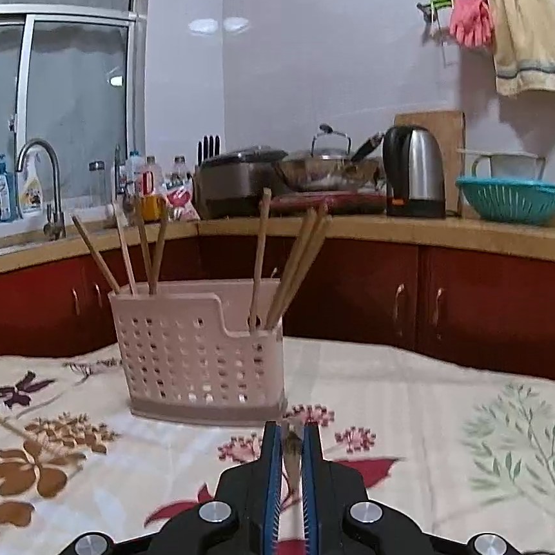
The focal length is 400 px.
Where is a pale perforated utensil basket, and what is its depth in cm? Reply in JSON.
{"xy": [193, 361], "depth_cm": 40.5}
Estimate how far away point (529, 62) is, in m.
0.749
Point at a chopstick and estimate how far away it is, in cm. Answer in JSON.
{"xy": [253, 318], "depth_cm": 39.8}
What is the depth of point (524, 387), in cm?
46.4
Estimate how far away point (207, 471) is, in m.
0.349
